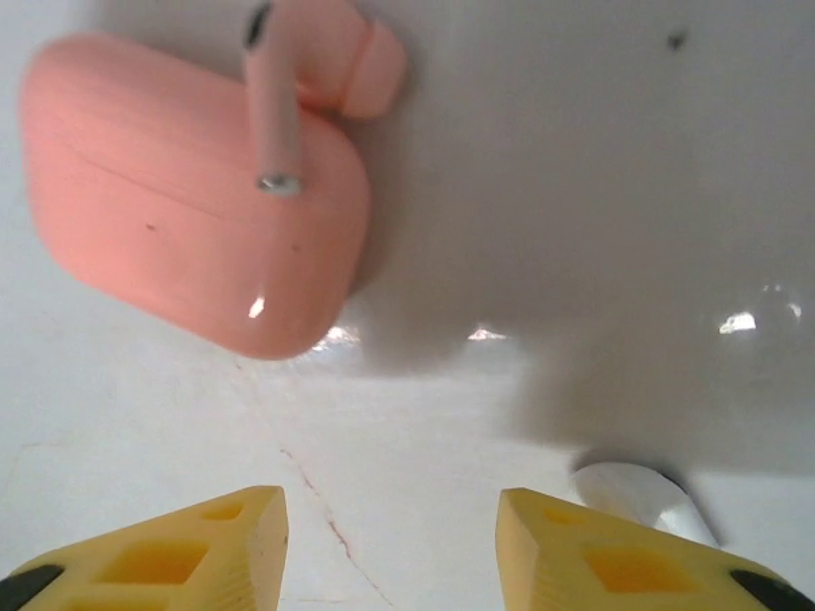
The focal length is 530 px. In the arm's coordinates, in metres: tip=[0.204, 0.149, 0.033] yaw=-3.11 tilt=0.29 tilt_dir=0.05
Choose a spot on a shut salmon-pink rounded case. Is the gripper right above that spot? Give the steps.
Shut salmon-pink rounded case: pixel (186, 202)
Spot straight below the gripper: (422, 435)
Error right in the picture: about -0.031 m
Error up in the picture: about 0.053 m
Picture right, in the arm's axes = (cos(yaw), sin(yaw)) = (cos(-3.11), sin(-3.11)) = (-1.000, -0.032)
Picture up, in the arm's axes = (-sin(yaw), cos(yaw)) = (0.032, -1.000)
Move = error right * picture right + error up * picture up = -0.031 * (-1.000, -0.032) + 0.053 * (0.032, -1.000) = (0.033, -0.052) m
Target = tip + move = (0.204, 0.149) + (0.033, -0.052) = (0.237, 0.097) m
Distance to move = sqrt(0.033^2 + (-0.052)^2) = 0.062 m
Lined up (within 0.02 m)? 0.062 >= 0.02, so no
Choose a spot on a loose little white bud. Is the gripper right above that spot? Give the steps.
Loose little white bud: pixel (636, 491)
Spot straight below the gripper: (422, 435)
Error right in the picture: about 0.043 m
Error up in the picture: about -0.002 m
Picture right, in the arm's axes = (cos(yaw), sin(yaw)) = (cos(-3.11), sin(-3.11)) = (-1.000, -0.032)
Picture up, in the arm's axes = (-sin(yaw), cos(yaw)) = (0.032, -1.000)
Move = error right * picture right + error up * picture up = 0.043 * (-1.000, -0.032) + (-0.002) * (0.032, -1.000) = (-0.043, 0.001) m
Target = tip + move = (0.204, 0.149) + (-0.043, 0.001) = (0.161, 0.150) m
Distance to move = sqrt((-0.043)^2 + 0.001^2) = 0.043 m
Lined up (within 0.02 m)? 0.043 >= 0.02, so no
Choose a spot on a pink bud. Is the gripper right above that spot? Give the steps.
Pink bud: pixel (340, 61)
Spot straight below the gripper: (422, 435)
Error right in the picture: about -0.010 m
Error up in the picture: about 0.072 m
Picture right, in the arm's axes = (cos(yaw), sin(yaw)) = (cos(-3.11), sin(-3.11)) = (-1.000, -0.032)
Picture up, in the arm's axes = (-sin(yaw), cos(yaw)) = (0.032, -1.000)
Move = error right * picture right + error up * picture up = -0.010 * (-1.000, -0.032) + 0.072 * (0.032, -1.000) = (0.012, -0.072) m
Target = tip + move = (0.204, 0.149) + (0.012, -0.072) = (0.216, 0.077) m
Distance to move = sqrt(0.012^2 + (-0.072)^2) = 0.073 m
Lined up (within 0.02 m)? 0.073 >= 0.02, so no
